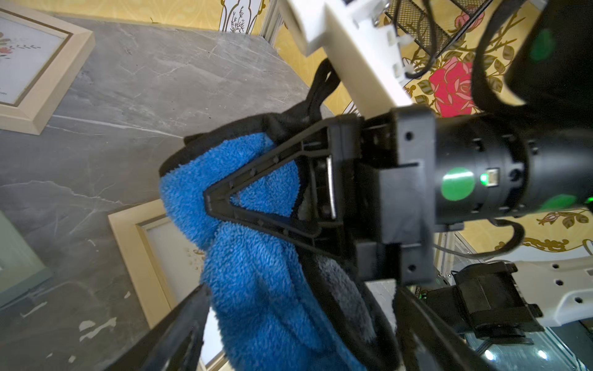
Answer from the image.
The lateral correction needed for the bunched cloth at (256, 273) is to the left.
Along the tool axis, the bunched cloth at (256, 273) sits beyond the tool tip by 0.9 cm.
